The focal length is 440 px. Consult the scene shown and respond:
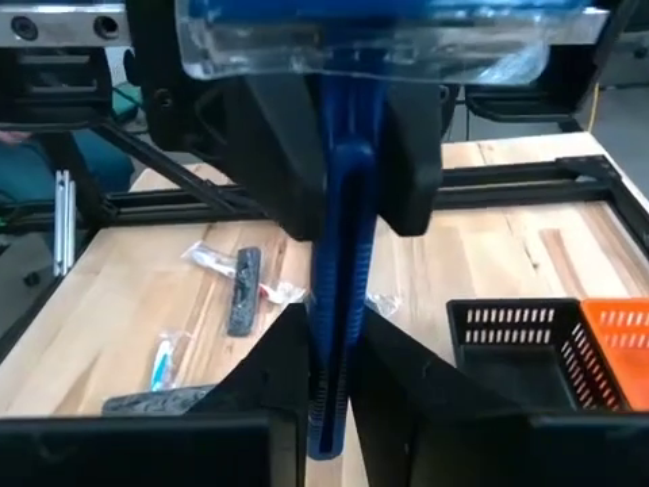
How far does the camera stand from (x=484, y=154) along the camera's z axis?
71.0 cm

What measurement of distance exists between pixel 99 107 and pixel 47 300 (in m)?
0.531

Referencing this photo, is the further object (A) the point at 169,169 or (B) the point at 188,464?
(A) the point at 169,169

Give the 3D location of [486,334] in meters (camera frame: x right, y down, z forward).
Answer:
(0.152, 0.086, 0.428)

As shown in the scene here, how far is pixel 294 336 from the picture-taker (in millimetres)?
84

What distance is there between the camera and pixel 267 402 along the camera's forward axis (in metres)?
0.060

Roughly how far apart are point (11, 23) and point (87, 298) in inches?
20.48

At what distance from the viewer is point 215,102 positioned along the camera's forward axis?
109 mm

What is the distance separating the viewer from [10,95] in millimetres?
125

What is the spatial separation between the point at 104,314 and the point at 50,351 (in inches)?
2.81

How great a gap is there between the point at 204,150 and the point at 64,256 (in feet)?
1.993

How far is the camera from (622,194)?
1.891 feet

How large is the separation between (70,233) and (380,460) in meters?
0.671

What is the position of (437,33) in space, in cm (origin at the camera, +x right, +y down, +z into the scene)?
(1.5, -2.8, 6.0)

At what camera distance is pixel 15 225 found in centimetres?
69.4

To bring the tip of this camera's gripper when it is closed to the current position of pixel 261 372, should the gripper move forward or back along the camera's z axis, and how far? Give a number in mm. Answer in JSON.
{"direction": "back", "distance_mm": 41}

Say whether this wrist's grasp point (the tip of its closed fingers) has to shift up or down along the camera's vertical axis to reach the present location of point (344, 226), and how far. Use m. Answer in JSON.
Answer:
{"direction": "up", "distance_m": 0.021}

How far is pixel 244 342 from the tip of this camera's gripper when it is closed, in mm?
383

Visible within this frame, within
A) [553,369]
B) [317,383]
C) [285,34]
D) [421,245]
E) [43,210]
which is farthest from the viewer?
[43,210]

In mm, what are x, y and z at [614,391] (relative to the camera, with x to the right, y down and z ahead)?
(211, 108, 336)

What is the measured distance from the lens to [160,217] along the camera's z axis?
2.172 ft

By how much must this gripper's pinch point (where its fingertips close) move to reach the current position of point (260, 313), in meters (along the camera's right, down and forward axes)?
(-0.076, 0.062, 0.393)

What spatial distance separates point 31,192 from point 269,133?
2.840 feet

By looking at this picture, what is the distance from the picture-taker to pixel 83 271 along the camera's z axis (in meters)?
0.597

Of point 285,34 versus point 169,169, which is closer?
point 285,34

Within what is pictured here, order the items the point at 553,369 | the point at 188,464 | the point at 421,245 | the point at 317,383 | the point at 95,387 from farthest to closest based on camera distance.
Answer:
the point at 421,245 → the point at 95,387 → the point at 553,369 → the point at 317,383 → the point at 188,464

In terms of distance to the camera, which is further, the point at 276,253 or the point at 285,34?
the point at 276,253
